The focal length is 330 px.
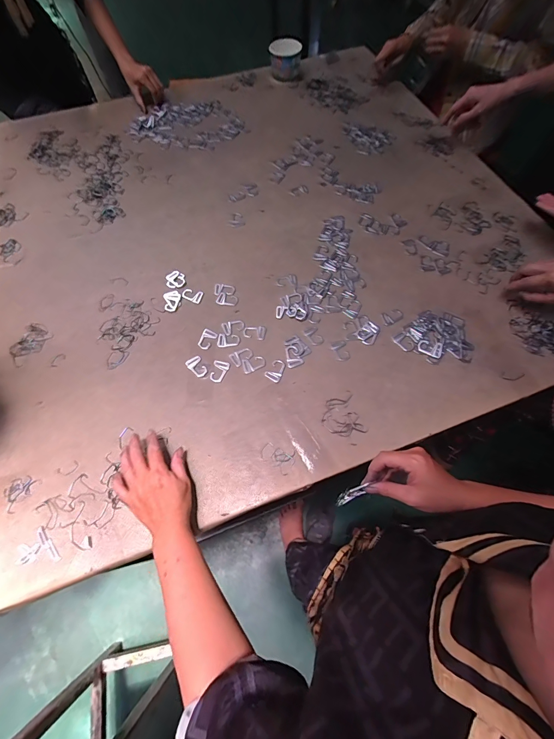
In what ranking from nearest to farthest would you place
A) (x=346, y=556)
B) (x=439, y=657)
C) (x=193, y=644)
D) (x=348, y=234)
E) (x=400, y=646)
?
(x=439, y=657) < (x=400, y=646) < (x=193, y=644) < (x=346, y=556) < (x=348, y=234)

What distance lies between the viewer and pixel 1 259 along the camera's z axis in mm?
732

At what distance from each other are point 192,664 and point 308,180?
925mm

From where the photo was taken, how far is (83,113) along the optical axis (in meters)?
0.975

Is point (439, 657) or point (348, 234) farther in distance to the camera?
point (348, 234)

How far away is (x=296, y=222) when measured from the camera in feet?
2.513

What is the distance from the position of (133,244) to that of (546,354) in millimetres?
891

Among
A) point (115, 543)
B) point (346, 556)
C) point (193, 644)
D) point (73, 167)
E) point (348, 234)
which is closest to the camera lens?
point (193, 644)

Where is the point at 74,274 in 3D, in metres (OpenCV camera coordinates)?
(-0.441, -0.208, 0.716)

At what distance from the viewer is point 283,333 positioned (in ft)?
2.100

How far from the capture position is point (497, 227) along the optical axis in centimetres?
76.9

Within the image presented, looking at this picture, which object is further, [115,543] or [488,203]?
[488,203]

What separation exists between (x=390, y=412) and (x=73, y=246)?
77.6cm

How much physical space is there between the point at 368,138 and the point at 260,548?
137.0 cm

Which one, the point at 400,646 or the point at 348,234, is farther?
the point at 348,234

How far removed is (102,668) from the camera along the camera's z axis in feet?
3.095

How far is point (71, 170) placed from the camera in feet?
2.817

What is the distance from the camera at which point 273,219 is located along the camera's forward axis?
0.771 meters

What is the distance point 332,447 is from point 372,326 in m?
0.251

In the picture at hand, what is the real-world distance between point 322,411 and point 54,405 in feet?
1.568

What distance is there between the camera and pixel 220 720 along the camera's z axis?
0.851ft

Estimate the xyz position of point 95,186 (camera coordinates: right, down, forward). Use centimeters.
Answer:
(-46.0, -46.4, 83.1)

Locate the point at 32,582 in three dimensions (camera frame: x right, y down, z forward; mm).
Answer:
(-350, 306, 471)
